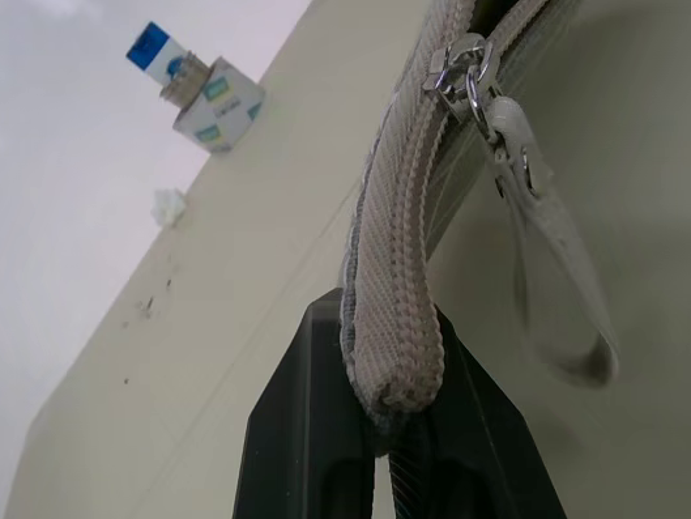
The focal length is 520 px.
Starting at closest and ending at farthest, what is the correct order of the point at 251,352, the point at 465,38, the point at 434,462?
the point at 434,462 < the point at 465,38 < the point at 251,352

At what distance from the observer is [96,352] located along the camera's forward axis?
545 millimetres

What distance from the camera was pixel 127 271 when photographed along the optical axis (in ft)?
2.03

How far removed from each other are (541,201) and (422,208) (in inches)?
0.97

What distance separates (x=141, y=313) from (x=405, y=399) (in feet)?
1.55

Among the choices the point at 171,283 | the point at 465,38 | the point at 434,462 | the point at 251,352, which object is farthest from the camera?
the point at 171,283

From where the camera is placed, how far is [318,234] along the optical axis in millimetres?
285

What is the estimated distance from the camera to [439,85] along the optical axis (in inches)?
3.04

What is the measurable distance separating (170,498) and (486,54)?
26.6 centimetres

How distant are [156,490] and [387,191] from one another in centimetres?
27.5

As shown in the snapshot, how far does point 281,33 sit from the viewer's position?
2.031 ft

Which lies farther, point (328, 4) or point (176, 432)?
point (328, 4)

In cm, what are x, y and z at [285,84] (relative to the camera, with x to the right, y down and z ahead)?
(-5.8, -16.8, 49.3)

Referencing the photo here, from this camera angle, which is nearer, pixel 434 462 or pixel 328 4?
pixel 434 462

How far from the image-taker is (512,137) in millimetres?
75

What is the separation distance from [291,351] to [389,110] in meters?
0.04

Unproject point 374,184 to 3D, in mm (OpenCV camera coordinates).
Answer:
(4, -10, 71)

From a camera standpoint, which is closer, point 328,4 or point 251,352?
point 251,352

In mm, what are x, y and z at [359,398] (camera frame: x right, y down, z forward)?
(2, 17, 62)

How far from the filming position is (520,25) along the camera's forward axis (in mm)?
87

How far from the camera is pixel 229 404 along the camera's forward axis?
26.6 cm

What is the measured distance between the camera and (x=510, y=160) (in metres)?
0.08
